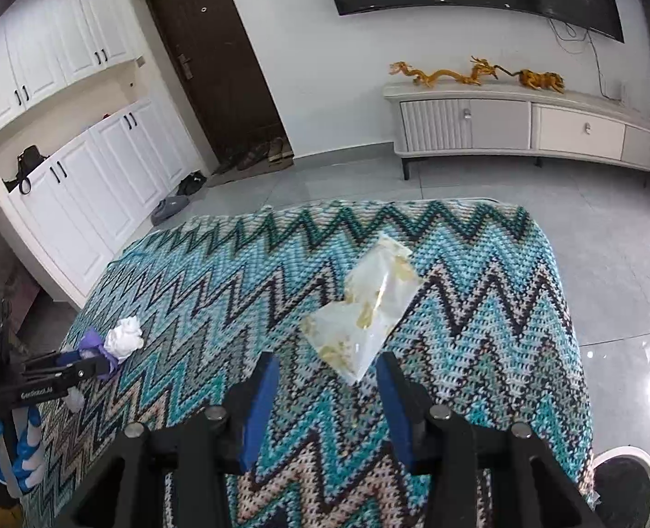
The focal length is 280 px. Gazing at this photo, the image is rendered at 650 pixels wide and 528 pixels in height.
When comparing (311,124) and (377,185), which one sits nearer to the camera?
(377,185)

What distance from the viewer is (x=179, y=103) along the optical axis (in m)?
1.833

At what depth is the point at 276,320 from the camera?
20.9 centimetres

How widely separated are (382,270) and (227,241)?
0.217 m

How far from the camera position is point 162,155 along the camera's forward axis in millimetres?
1892

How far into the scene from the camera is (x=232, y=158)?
2154 millimetres

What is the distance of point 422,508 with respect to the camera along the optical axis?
92 mm

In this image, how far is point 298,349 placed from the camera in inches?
7.27

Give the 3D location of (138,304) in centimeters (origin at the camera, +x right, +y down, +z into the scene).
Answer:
(-22.6, 4.5, 28.5)

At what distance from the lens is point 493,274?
7.02 inches

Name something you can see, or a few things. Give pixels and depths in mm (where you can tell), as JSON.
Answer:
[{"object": "white TV cabinet", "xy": [530, 127], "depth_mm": 867}, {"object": "round bin", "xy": [625, 490]}, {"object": "purple wrapper", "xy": [92, 343], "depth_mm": 219}]

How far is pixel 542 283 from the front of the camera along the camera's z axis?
15.9 cm

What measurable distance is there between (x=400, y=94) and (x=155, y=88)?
1.949 meters

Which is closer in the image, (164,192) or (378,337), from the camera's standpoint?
(378,337)

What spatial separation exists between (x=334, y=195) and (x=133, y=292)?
108.0 cm

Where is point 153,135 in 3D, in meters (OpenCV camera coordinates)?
(-1.350, -1.048, 1.778)

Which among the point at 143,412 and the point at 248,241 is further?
the point at 248,241

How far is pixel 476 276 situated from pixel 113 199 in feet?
6.767
